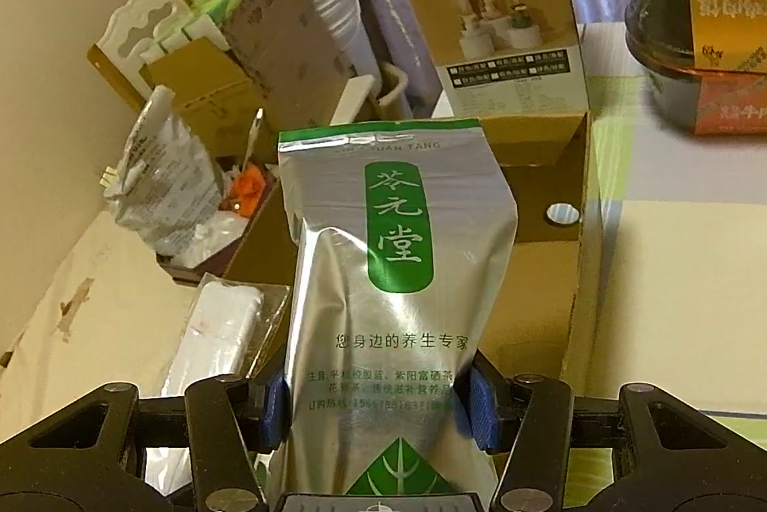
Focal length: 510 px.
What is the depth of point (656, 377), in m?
0.28
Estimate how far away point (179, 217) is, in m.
0.98
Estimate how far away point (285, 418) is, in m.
0.11
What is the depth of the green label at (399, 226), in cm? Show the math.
True size ≈ 1.6 cm
Edges: (367, 228), (429, 225)
Size in pixels = √((429 - 367)² + (228 - 225)²) = 62 px
Depth = focal length × true size / size in pixels = 510 × 1.6 / 62 = 13.2 cm
